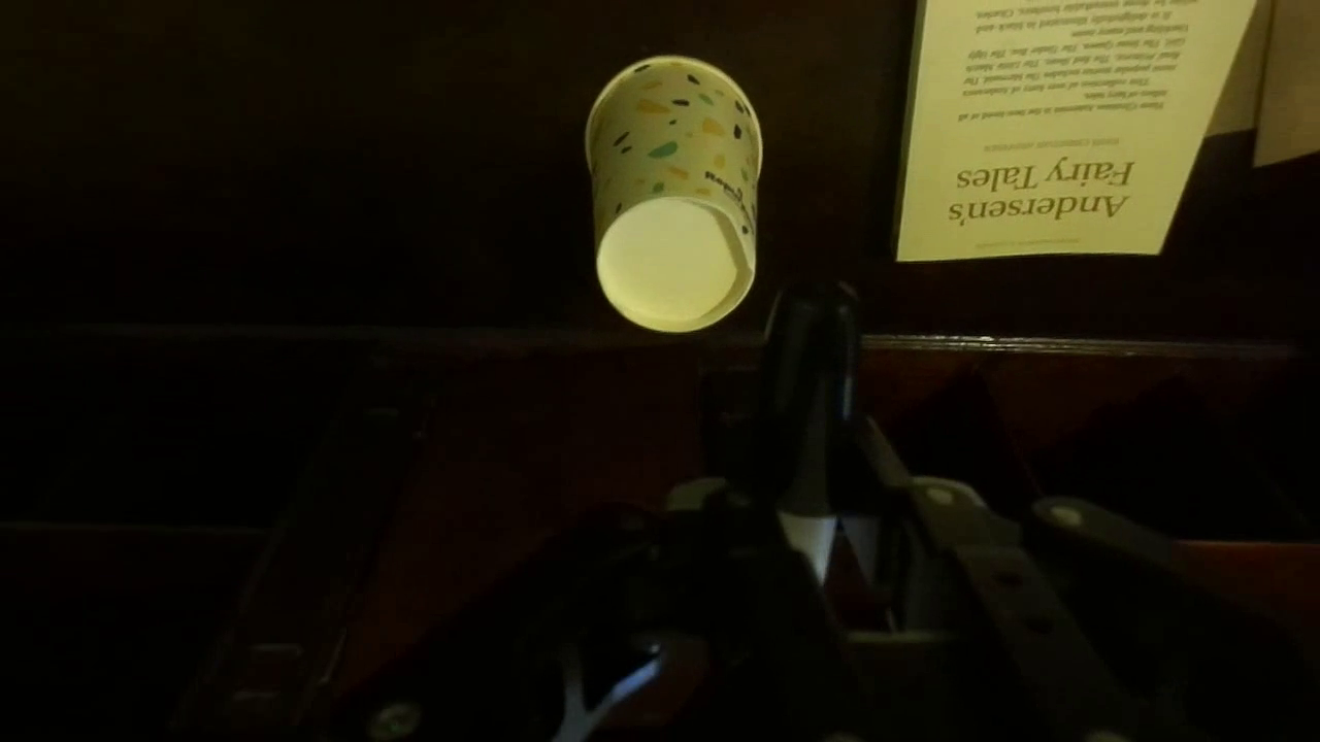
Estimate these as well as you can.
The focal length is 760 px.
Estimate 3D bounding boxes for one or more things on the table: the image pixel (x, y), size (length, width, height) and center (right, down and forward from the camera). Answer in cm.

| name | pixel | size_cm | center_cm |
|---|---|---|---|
| patterned paper cup | [673, 146] | [7.6, 7.0, 10.7] | [1.0, -8.2, 32.3] |

